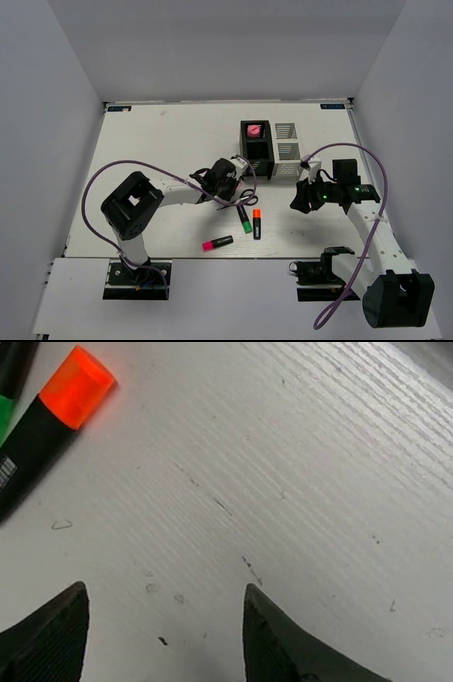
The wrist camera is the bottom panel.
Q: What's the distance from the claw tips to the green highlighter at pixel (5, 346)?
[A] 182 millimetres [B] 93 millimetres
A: [A] 182 millimetres
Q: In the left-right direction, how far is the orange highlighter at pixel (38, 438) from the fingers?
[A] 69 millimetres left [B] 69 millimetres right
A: [A] 69 millimetres left
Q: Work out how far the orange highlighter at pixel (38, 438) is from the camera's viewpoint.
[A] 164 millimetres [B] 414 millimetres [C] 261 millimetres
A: [C] 261 millimetres
